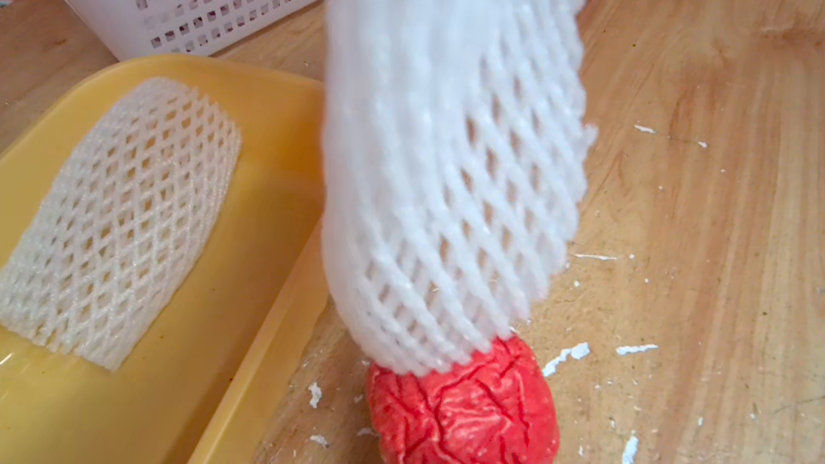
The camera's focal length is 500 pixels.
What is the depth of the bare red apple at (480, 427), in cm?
15.8
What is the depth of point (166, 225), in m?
0.23
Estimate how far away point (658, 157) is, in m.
0.29
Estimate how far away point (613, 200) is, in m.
0.28
